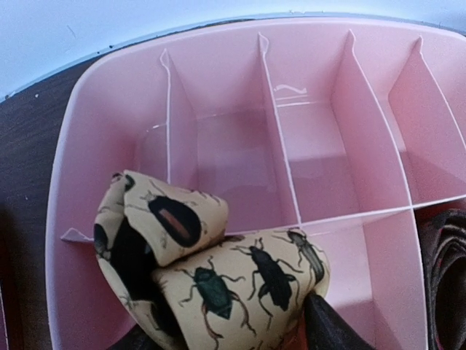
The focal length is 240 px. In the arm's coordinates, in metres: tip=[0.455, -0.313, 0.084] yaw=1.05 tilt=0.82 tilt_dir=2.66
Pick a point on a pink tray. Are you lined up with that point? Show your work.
Pink tray: at (324, 125)
Spot straight below the gripper: (242, 307)
Offset right in the picture ≈ 0.065 m
Offset up in the picture ≈ 0.127 m
Picture right, in the arm's axes = (cos(yaw), sin(yaw)) = (cos(1.05), sin(1.05)) = (0.498, 0.867)
Picture up, in the arm's axes = (-sin(yaw), cos(yaw)) = (-0.867, 0.498)
Move = offset right × picture right + offset up × picture up = 0.065 × (0.498, 0.867) + 0.127 × (-0.867, 0.498) = (-0.078, 0.120) m
Target = tip + move = (0.455, -0.313) + (-0.078, 0.120) = (0.377, -0.193) m
Length of the move = √((-0.078)² + 0.120²) = 0.143 m
Lined up (within 0.02 m)? 0.143 ≥ 0.02, so no
